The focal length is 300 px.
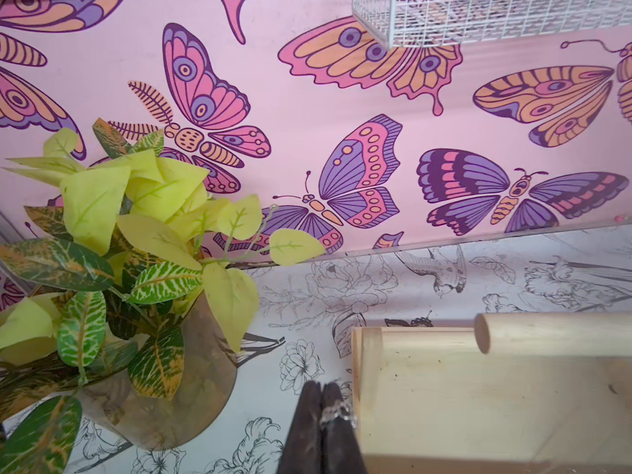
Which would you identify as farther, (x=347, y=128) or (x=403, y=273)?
(x=403, y=273)

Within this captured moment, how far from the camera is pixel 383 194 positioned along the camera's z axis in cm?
47.4

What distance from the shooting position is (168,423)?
315mm

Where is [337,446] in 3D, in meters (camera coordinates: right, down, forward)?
(0.005, 0.044, 0.069)

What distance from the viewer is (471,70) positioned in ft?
1.226

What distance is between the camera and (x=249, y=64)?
1.175 feet

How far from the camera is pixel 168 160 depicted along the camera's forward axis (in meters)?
0.264

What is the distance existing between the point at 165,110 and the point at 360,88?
0.250 metres

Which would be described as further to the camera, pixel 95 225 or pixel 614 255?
pixel 614 255

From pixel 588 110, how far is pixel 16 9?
0.711m

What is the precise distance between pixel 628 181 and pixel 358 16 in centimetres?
55.0

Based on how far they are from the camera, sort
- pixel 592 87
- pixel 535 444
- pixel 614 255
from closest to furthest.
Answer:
pixel 535 444 → pixel 592 87 → pixel 614 255

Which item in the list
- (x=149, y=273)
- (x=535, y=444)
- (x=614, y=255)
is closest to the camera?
(x=149, y=273)

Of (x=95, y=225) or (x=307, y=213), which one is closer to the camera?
(x=95, y=225)

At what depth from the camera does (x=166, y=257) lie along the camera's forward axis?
18.8 cm

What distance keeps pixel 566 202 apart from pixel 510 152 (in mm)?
168

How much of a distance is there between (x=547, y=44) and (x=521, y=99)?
0.203 ft

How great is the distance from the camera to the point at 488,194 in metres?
0.492

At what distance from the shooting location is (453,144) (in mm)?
433

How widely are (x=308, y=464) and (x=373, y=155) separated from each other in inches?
16.06

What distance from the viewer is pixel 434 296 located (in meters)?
0.442

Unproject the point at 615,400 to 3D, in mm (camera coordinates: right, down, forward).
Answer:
(328, 167, 328)

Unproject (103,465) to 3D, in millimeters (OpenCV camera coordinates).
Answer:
(-224, 226, 331)
